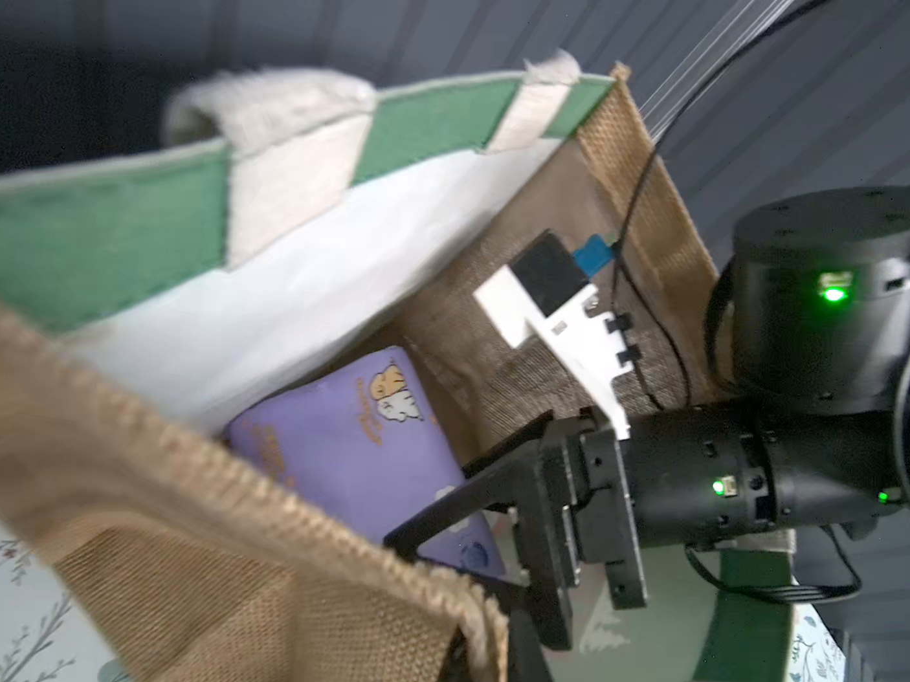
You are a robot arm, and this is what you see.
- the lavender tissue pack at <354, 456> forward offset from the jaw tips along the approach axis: 0.117m
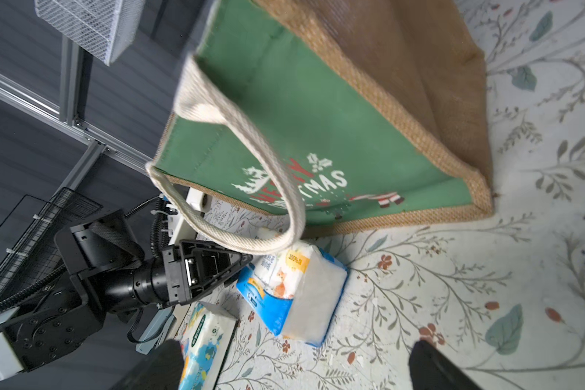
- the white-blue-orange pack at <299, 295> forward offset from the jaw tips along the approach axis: 0.127m
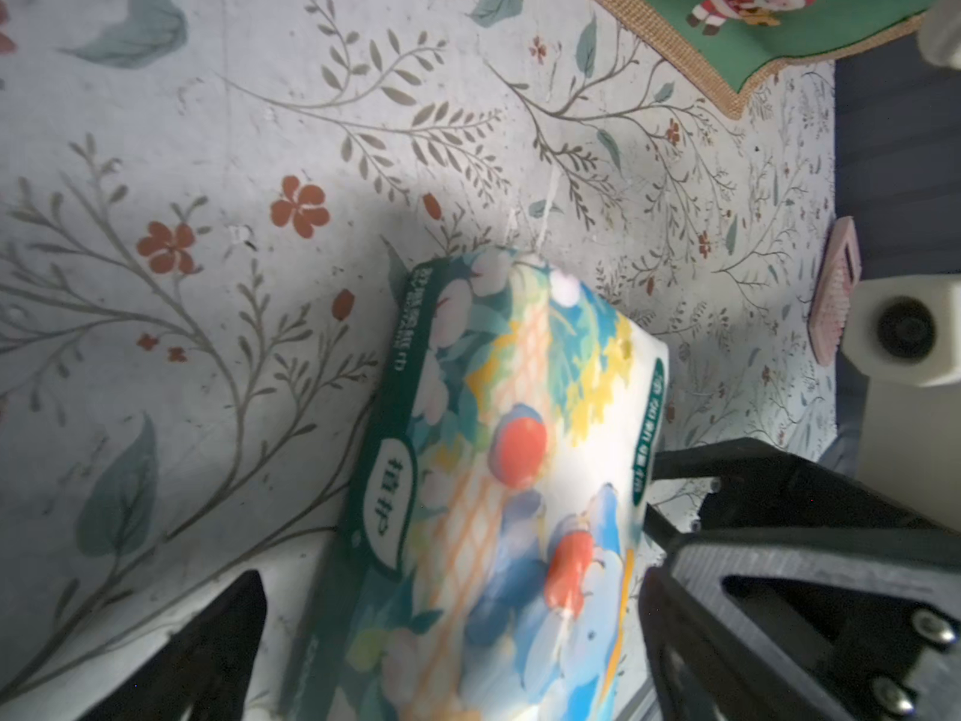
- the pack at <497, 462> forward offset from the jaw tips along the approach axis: 0.015m
